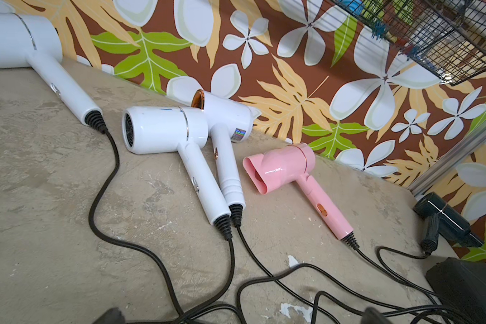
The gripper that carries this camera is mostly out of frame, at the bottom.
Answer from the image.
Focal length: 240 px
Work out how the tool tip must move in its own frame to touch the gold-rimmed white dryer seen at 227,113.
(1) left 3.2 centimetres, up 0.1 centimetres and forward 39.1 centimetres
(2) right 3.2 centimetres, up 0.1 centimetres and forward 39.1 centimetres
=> 1
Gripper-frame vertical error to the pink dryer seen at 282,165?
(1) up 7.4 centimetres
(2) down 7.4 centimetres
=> 2
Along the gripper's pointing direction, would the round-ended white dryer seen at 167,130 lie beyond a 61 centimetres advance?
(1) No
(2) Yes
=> 1
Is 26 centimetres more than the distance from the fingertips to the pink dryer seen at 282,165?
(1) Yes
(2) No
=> 2
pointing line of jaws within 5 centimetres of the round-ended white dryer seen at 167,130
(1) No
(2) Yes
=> 1
